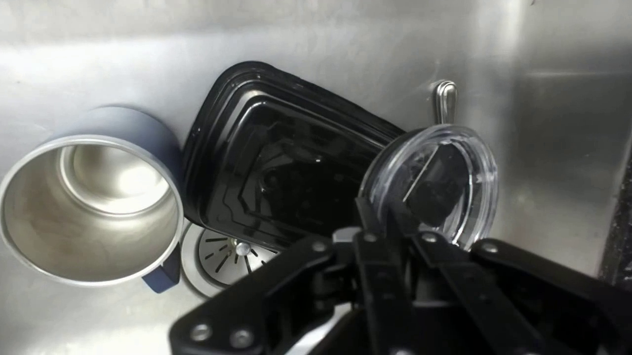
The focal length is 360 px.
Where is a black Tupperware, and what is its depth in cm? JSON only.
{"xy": [286, 143], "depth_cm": 26.3}
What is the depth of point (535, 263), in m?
0.112
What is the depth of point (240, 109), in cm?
25.0
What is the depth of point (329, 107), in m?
0.285
